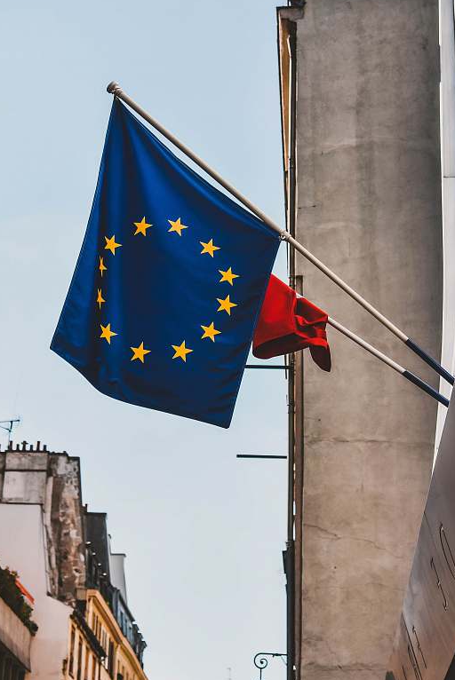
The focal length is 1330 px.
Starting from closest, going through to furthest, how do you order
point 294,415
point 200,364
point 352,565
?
1. point 200,364
2. point 352,565
3. point 294,415

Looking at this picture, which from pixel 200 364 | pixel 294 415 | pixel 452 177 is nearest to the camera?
pixel 200 364

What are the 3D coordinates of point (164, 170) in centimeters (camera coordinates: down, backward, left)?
(-136, -1064, 50)

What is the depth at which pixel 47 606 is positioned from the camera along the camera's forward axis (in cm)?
5693

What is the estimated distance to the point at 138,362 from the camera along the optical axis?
411 inches

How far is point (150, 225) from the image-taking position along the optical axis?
10586 mm

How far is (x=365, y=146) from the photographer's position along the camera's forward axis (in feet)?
66.4

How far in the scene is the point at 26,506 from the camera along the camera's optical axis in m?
60.5

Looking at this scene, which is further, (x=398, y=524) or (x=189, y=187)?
(x=398, y=524)

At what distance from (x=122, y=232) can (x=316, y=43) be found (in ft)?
36.6

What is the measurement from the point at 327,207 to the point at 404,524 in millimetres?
4877

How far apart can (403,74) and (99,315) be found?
11.1 metres

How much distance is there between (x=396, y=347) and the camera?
19.1 meters

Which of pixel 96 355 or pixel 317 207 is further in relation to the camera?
pixel 317 207

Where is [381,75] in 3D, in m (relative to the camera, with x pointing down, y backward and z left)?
(-4.11, -20.55, -2.39)

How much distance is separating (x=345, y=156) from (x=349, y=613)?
22.3 ft

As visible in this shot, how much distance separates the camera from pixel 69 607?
57052 millimetres

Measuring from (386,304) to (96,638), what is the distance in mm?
48266

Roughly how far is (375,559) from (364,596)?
519 mm

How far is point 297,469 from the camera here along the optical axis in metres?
20.6

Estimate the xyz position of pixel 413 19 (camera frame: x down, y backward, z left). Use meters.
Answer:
(-5.01, -20.67, -2.91)

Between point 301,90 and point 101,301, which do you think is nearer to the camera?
point 101,301

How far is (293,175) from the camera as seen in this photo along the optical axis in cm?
2255
